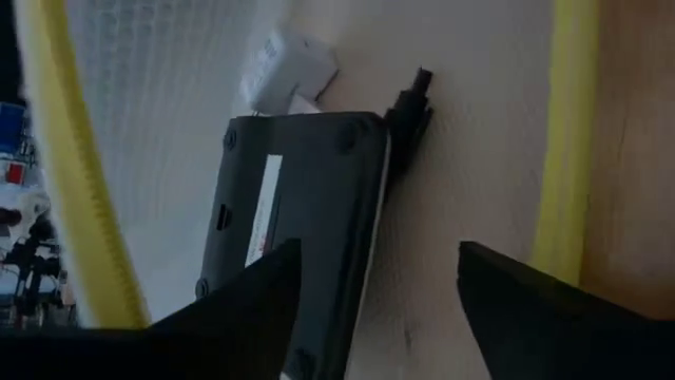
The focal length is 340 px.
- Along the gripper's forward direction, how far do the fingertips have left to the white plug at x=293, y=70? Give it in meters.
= 0.112
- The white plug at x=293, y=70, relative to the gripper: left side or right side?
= left
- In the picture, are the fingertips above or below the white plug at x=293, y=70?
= below
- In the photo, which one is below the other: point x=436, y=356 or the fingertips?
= point x=436, y=356
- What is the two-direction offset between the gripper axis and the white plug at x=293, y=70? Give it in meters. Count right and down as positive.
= (-0.037, -0.055)
